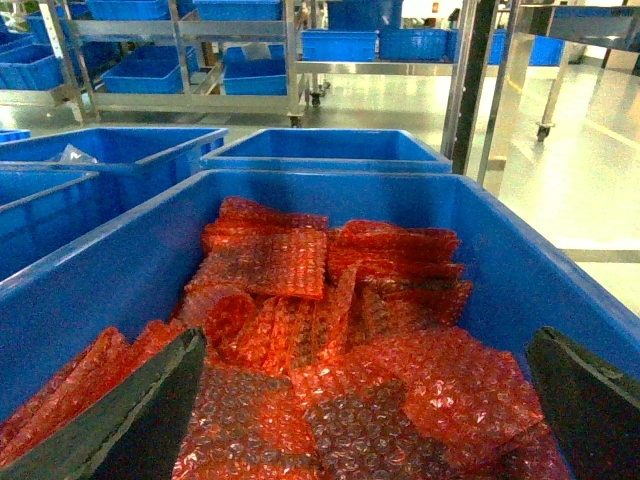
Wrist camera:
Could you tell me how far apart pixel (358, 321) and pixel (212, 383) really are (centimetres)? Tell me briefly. The 3D distance between pixel (358, 321) and pixel (212, 383) comes to 16.1 centimetres.
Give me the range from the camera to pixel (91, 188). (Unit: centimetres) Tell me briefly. Along the camera's viewing axis, pixel (91, 188) is 52.2 centimetres out.
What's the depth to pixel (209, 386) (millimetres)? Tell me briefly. Looking through the camera, pixel (209, 386) is about 253 millimetres away.
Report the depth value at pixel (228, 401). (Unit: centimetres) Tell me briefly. The camera sees pixel (228, 401) at a depth of 24.3 centimetres.
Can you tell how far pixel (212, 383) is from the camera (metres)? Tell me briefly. Pixel (212, 383) appears at a camera distance of 0.255 metres.
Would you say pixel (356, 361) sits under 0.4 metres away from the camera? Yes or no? Yes
